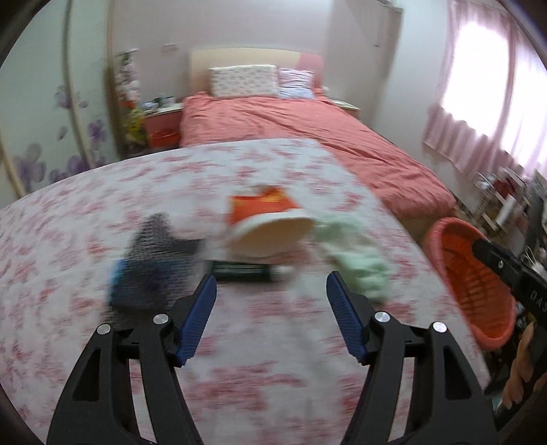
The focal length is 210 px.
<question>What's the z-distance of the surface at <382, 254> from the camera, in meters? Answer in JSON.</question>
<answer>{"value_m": 0.234}</answer>
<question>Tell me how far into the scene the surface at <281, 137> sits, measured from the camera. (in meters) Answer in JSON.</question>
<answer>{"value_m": 1.122}</answer>
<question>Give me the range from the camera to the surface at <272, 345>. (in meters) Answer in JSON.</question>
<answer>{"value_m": 0.155}</answer>
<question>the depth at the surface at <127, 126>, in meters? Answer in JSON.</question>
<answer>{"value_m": 1.643}</answer>
